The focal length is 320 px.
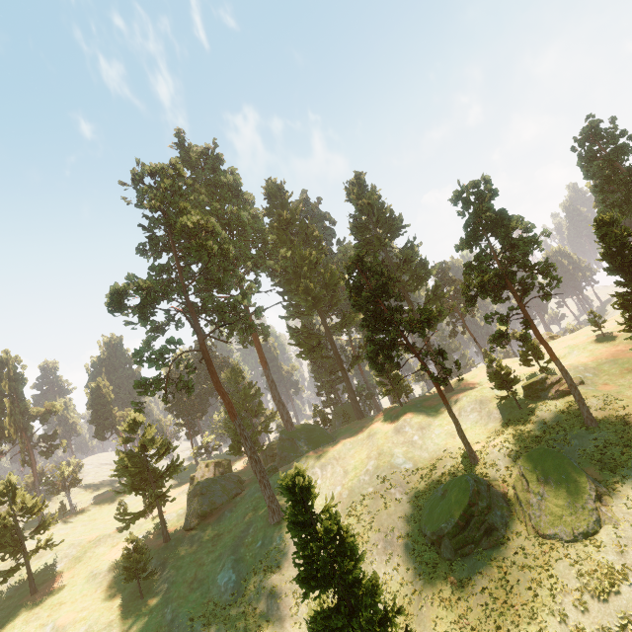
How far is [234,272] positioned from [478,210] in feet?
106

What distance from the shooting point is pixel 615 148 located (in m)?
35.5

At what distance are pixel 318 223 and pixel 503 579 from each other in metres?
68.1

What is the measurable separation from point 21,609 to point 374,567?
40.0m

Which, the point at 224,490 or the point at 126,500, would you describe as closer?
the point at 224,490

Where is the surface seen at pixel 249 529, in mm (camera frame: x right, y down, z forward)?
(-7693, 24673, 36469)

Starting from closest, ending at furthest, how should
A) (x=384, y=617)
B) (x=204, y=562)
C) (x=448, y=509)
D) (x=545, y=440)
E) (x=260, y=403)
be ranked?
(x=384, y=617) < (x=448, y=509) < (x=545, y=440) < (x=204, y=562) < (x=260, y=403)

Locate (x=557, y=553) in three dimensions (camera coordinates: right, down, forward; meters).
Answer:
(15.46, 15.21, 20.23)

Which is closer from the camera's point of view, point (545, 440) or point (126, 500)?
point (545, 440)

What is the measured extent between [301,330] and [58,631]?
45582 millimetres

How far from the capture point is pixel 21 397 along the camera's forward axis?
216 feet

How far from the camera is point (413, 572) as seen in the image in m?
25.5

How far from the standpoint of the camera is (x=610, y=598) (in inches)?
677

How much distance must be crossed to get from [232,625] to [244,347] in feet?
132

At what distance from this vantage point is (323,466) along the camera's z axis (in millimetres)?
41625

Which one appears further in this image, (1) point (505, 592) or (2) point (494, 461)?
(2) point (494, 461)

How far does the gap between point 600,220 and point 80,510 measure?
295ft

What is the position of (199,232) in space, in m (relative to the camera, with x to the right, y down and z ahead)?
(-15.33, -11.02, 41.75)

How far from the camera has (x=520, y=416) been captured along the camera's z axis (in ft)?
106

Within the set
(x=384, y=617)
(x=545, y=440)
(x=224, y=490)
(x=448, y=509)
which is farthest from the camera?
(x=224, y=490)

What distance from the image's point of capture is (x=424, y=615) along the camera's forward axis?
22359 mm

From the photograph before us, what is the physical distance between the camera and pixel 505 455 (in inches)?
1144

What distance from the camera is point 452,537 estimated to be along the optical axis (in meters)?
24.2
